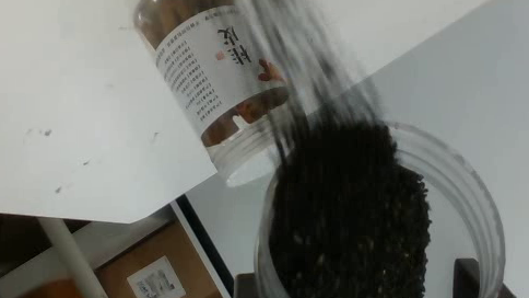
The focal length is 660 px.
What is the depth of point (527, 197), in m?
0.94
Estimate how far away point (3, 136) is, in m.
0.46
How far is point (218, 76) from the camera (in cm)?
37.5
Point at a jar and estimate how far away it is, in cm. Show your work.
Position in the image: (226, 86)
Opposite edges: (177, 99), (260, 49)
Size in pixels = √((260 − 177)² + (99 − 49)²) = 97 px
Physical size ≈ 5.7 cm
Distance from the camera = focal length × physical size ÷ size in pixels = 660 × 5.7 ÷ 97 = 38.8 cm
